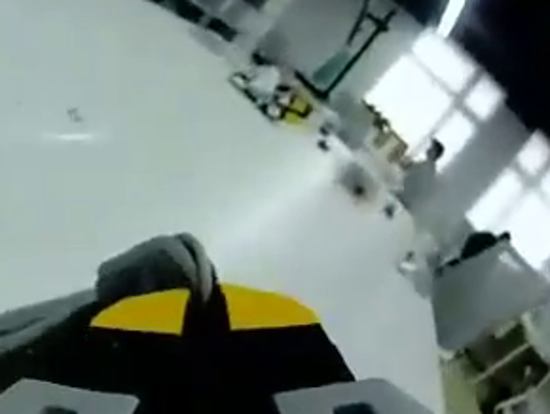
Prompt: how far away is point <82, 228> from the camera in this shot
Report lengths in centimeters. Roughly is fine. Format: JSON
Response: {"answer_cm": 27}

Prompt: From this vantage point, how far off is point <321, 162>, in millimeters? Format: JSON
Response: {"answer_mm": 1165}

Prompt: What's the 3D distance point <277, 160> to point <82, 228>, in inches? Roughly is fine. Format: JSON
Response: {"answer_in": 23}

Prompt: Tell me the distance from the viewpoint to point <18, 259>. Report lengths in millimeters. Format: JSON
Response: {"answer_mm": 206}

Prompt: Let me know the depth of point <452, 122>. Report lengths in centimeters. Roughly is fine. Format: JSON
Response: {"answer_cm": 525}

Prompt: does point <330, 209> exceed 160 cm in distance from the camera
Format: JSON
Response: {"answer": false}

